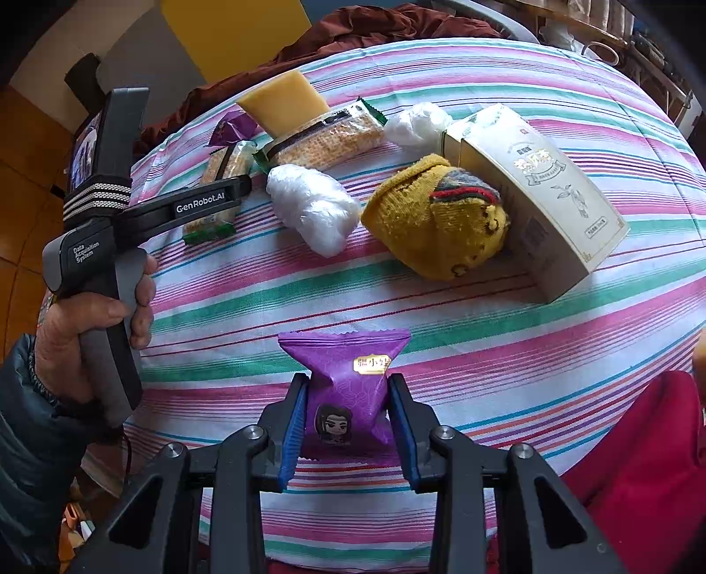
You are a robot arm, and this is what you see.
Measure point (351, 122) to the tea box @ (538, 194), straight line. Answer in a sentence.
Answer: Point (351, 122) and the tea box @ (538, 194) are 0.155 m apart.
Is point (204, 317) or is the tea box @ (538, 194) the farther one from the camera? Answer in a sentence.
Answer: From the camera's viewpoint, the farther of point (204, 317) and the tea box @ (538, 194) is point (204, 317).
Quick one: depth of point (181, 276)? Answer in a sentence.
Answer: In this image, the depth of point (181, 276) is roughly 0.213 m.
State how much farther from the camera point (351, 122) is than point (502, 351). Answer in a sentence.
Answer: Relative to point (502, 351), point (351, 122) is further back by 0.052 m.
distance camera the purple snack bag @ (347, 388)
Answer in a sentence.
Answer: The purple snack bag @ (347, 388) has a depth from the camera of 0.096 m.
